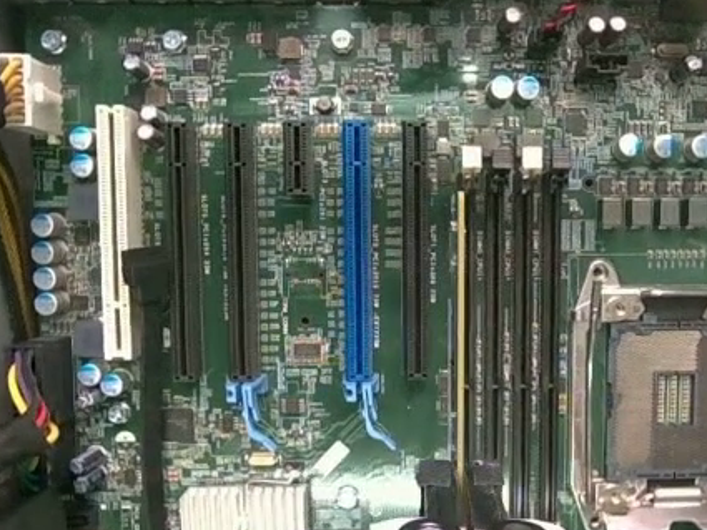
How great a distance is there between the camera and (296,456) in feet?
0.791

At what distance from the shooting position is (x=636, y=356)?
229 mm

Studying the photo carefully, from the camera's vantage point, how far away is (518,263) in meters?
0.231

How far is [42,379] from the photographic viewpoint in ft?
0.729

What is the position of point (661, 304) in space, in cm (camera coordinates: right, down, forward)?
(11.2, 1.4, 22.8)

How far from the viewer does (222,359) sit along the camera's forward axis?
9.53 inches

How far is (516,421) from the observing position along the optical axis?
233 mm

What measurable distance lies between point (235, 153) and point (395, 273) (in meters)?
0.069

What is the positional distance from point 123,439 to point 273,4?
0.165 m

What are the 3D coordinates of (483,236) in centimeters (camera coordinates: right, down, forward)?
(4.6, -1.0, 23.0)

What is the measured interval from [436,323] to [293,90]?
3.82 inches

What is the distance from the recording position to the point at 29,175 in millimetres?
240

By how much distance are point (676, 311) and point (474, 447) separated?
3.49 inches

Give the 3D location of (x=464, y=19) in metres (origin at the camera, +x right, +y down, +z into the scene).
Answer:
(0.040, -0.087, 0.230)

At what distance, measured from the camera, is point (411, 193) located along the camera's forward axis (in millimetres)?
226

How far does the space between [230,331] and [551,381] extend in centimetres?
11.6

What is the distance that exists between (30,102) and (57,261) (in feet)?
0.179

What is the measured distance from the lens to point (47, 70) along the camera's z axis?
23.0cm
